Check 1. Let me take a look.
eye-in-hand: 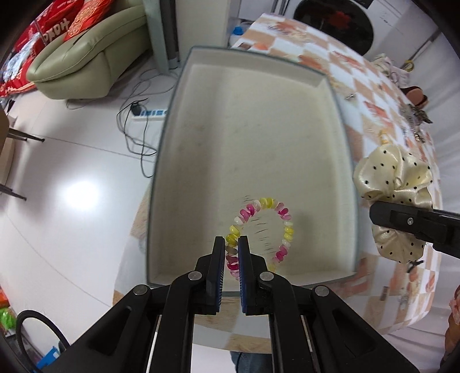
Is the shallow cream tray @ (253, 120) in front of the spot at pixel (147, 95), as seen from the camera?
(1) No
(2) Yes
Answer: 2
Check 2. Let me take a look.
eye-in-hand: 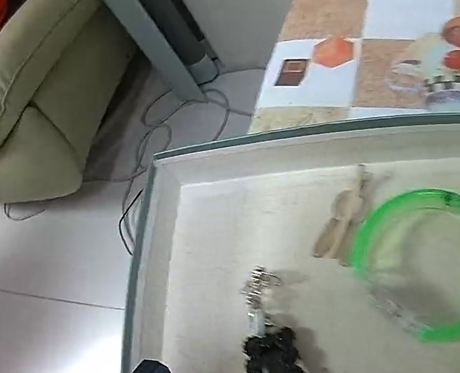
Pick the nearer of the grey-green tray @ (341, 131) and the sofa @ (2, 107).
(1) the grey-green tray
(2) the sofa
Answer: 1
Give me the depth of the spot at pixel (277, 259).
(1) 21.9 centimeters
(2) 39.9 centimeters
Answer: 1
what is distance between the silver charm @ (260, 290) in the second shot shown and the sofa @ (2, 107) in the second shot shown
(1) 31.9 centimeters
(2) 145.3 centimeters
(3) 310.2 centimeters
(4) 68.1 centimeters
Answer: 4
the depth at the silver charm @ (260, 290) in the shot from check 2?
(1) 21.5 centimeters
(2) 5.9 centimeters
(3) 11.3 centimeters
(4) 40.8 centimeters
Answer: 1
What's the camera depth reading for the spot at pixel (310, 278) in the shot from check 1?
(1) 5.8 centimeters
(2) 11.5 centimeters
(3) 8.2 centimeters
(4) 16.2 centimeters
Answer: 4
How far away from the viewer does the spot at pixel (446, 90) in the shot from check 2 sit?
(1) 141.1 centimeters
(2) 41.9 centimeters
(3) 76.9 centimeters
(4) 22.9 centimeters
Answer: 4
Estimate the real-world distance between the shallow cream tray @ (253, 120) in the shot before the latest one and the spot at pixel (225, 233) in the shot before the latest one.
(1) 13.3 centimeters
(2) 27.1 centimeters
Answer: 1
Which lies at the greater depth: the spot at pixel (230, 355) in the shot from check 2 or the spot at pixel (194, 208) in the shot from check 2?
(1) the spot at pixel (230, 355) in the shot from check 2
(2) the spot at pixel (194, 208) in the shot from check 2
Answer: 2
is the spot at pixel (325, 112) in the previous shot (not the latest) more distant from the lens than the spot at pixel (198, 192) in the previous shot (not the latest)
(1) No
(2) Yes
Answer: 2
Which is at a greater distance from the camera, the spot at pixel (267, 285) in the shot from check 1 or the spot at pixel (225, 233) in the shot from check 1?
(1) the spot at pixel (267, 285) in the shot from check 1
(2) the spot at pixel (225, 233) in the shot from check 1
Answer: 2
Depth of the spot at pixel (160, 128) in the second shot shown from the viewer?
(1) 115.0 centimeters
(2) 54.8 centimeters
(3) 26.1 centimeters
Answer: 1
